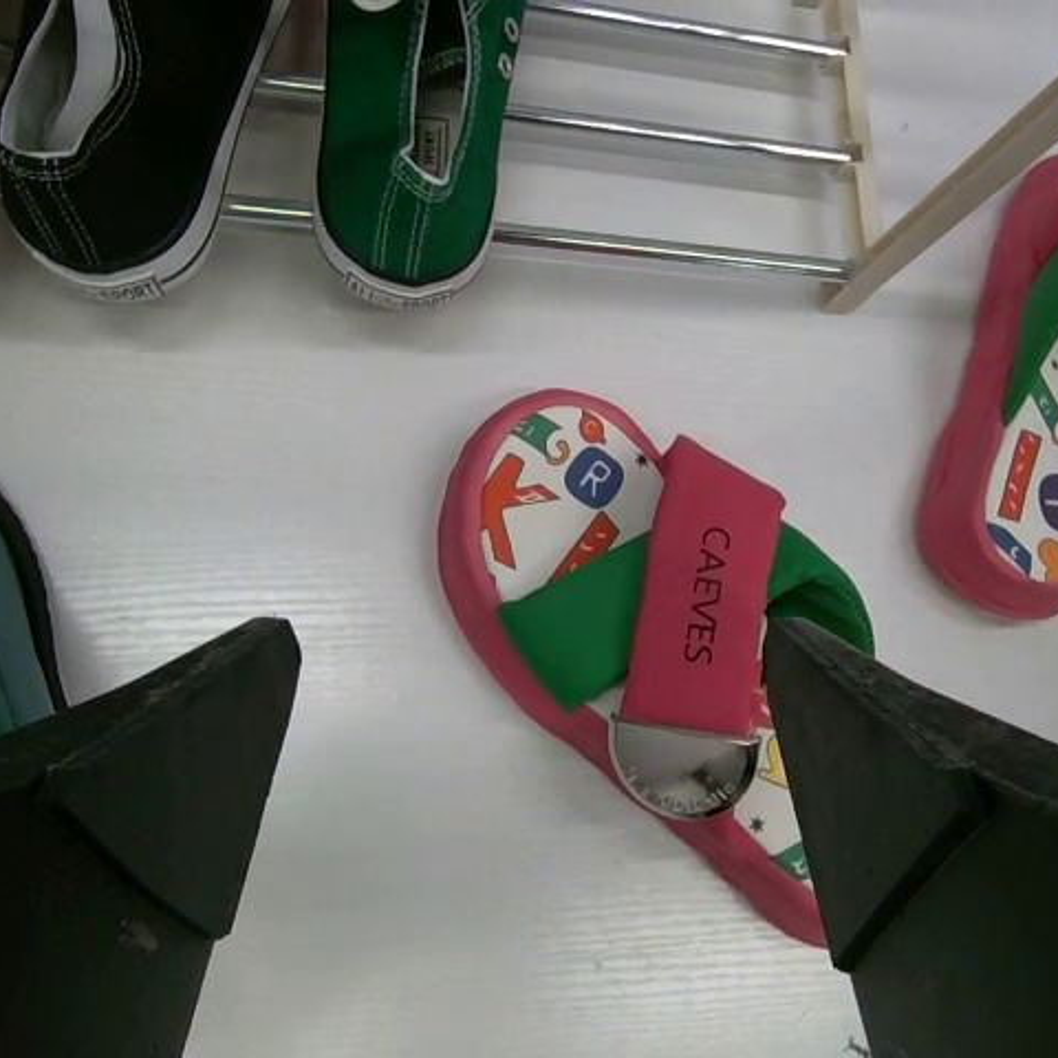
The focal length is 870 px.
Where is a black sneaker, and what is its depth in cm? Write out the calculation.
Location: (122, 109)
Edges: (8, 89), (230, 161)
Size in pixels = √((230 - 8)² + (161 - 89)²) = 233 px
Physical size ≈ 7.0 cm
Depth = focal length × physical size / size in pixels = 870 × 7.0 / 233 = 26.1 cm
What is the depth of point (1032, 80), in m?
0.47
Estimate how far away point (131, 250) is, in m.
0.28
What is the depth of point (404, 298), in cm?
31.5
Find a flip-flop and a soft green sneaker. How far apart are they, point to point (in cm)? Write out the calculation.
Flip-flop: at (602, 560), depth ≈ 31.0 cm
Soft green sneaker: at (419, 67), depth ≈ 30.3 cm
Gap across the image ≈ 18.6 cm
Depth gap = 31.0 - 30.3 = 0.7 cm
Total distance = √(gap across the image² + depth gap²) = √(18.6² + 0.7²) = 18.6 cm
